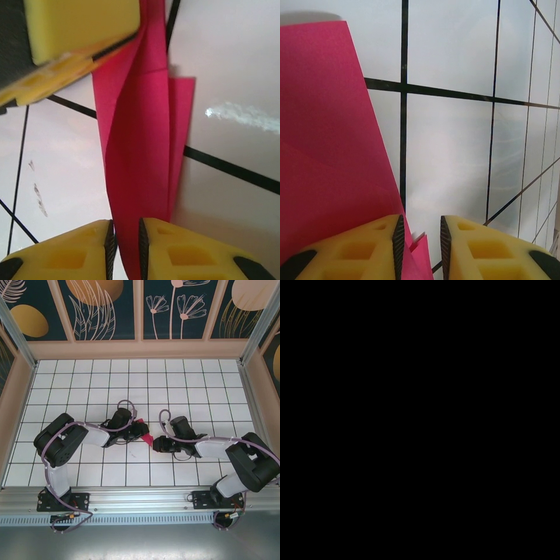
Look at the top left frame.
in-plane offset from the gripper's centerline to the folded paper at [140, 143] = 0.006 metres right, then 0.026 metres up
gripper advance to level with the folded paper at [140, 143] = 0.022 metres
